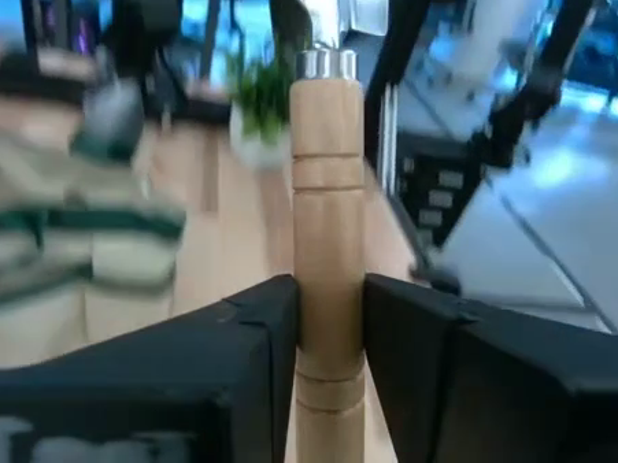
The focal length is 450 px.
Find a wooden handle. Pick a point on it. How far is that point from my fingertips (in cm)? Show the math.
Where the fingertips would meet: pixel (326, 298), depth ~ 11.0 cm
Wooden handle: pixel (326, 99), depth ~ 9.8 cm
Forward = object depth - fingertip depth = 9.8 - 11.0 = -1.2 cm
Right of the fingertips ~ -0.1 cm
Down from the fingertips ~ -4.6 cm
Total distance = sqrt(forward**2 + right**2 + down**2) = sqrt((-1.2)**2 + (-0.1)**2 + (-4.6)**2) = 4.8 cm
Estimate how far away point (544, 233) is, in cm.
250.9
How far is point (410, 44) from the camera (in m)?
0.637
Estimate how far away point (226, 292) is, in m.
0.424
